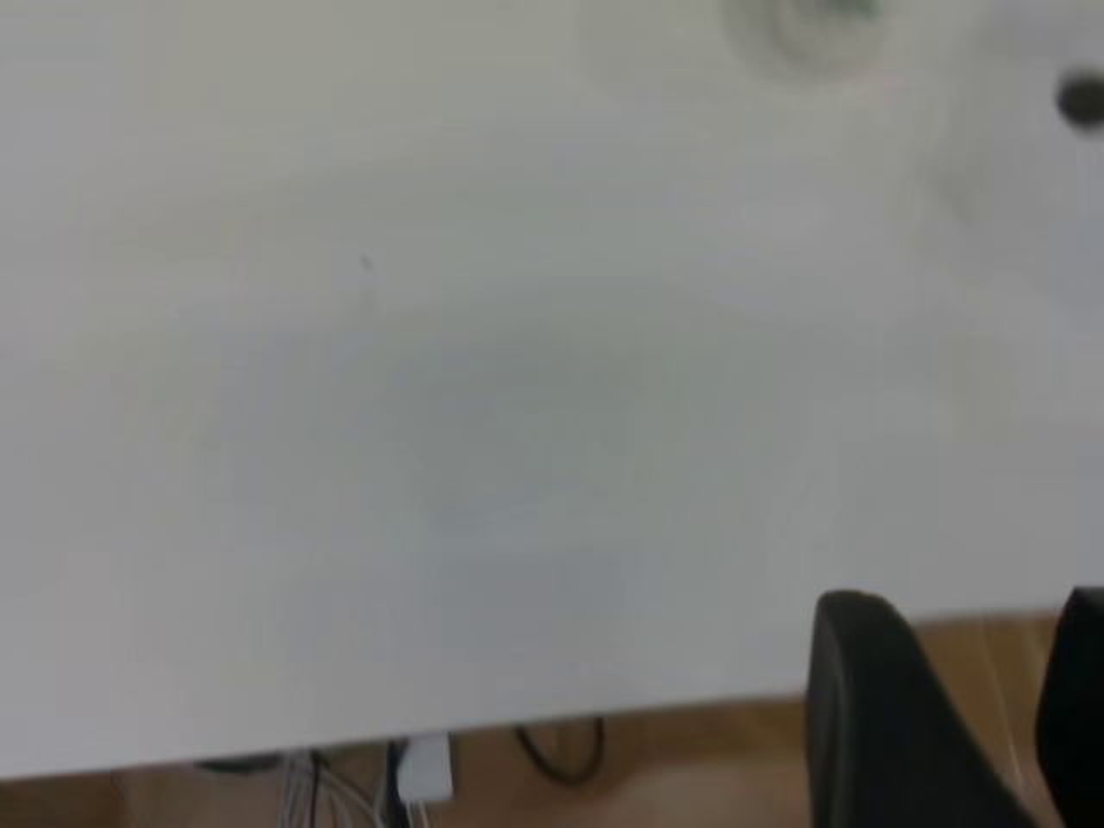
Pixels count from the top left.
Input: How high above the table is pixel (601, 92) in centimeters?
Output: About 0.0 centimetres.
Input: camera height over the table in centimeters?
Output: About 49.2 centimetres.
